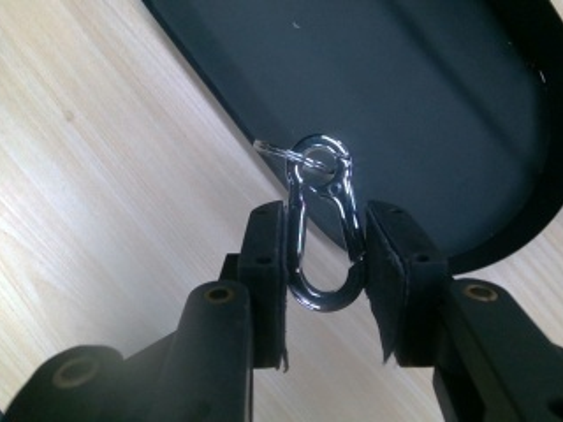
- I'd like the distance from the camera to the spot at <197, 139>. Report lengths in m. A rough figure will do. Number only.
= 0.22
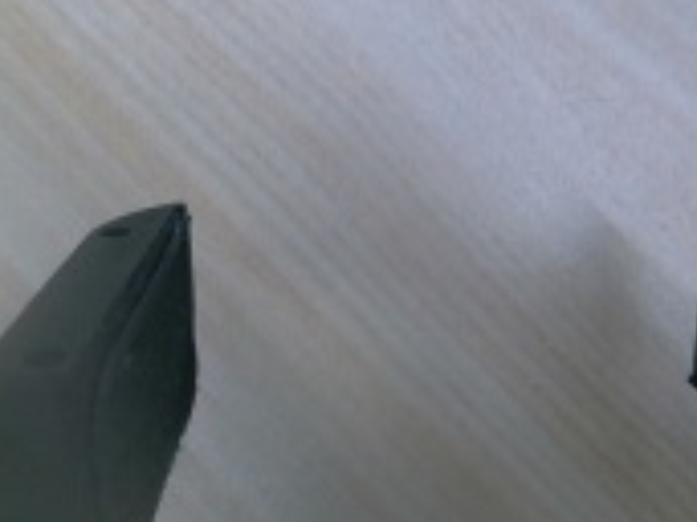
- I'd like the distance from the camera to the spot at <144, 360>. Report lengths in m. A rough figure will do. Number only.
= 0.08
